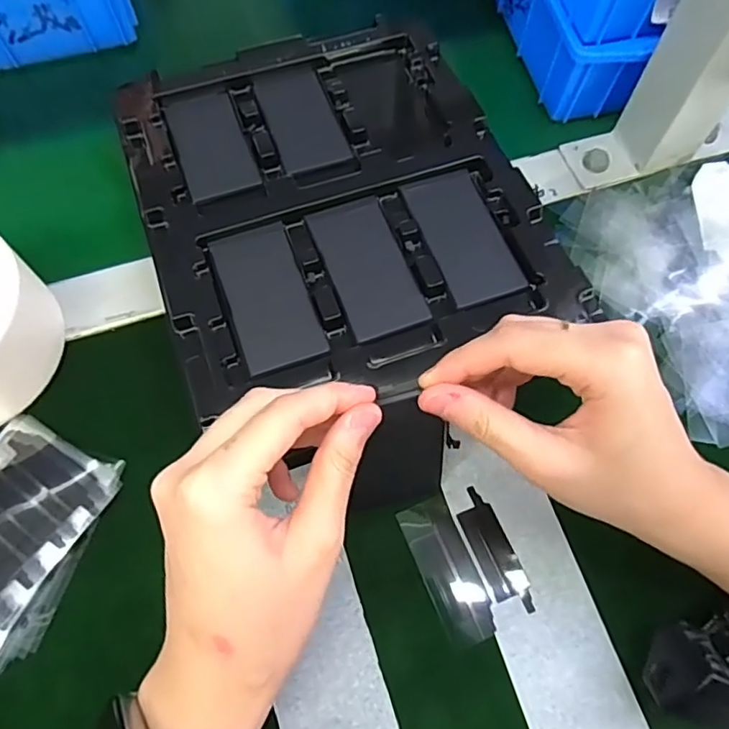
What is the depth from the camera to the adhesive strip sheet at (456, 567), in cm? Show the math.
Edge pixels: (425, 500), (491, 637)
True size parallel to the image plane ≈ 7.7 cm
Size in the image = √((491 - 425)² + (637 - 500)²) = 152 px
Focal length ≈ 570 px
Depth = focal length · true size / size in the image = 570 · 7.7 / 152 = 28.9 cm
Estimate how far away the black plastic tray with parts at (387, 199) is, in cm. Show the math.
Edge pixels: (162, 297), (538, 195)
True size parallel to the image plane ≈ 23.7 cm
Size in the image = √((538 - 162)² + (297 - 195)²) = 390 px
Depth = focal length · true size / size in the image = 570 · 23.7 / 390 = 34.6 cm
